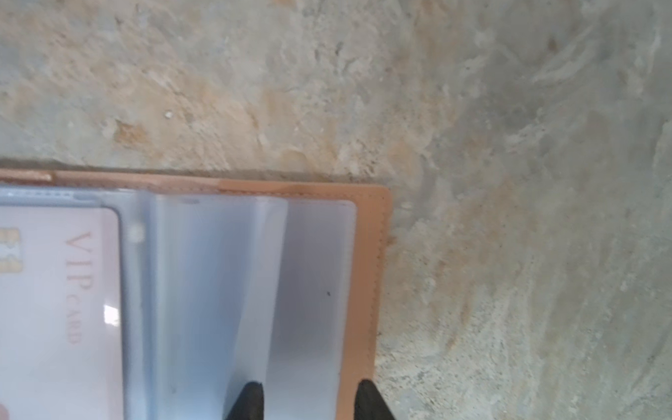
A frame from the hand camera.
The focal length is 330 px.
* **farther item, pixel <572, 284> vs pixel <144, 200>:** Pixel <572, 284>.
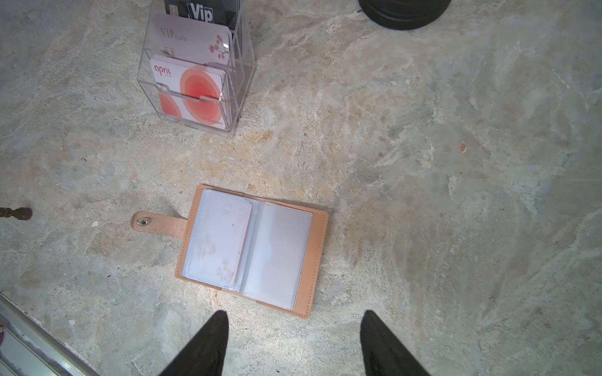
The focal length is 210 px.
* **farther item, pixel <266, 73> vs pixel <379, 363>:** Pixel <266, 73>.
